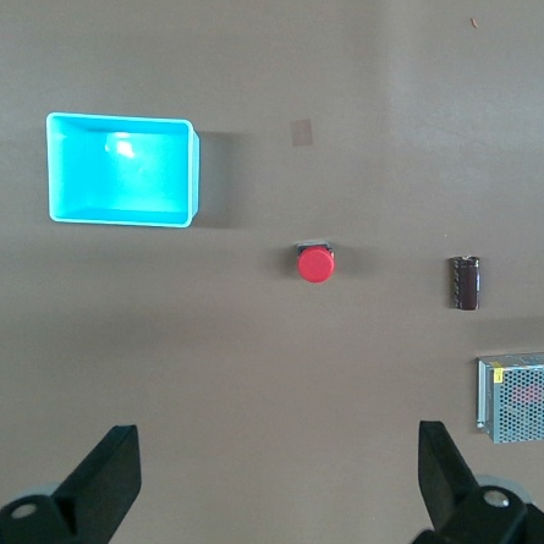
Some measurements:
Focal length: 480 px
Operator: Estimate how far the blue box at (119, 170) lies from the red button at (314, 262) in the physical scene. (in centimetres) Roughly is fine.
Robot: Best guess: 25 cm.
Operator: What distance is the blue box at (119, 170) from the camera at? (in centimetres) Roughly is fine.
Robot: The camera is 55 cm from the blue box at (119, 170).
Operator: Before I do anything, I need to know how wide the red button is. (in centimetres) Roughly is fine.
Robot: Around 4 cm across.
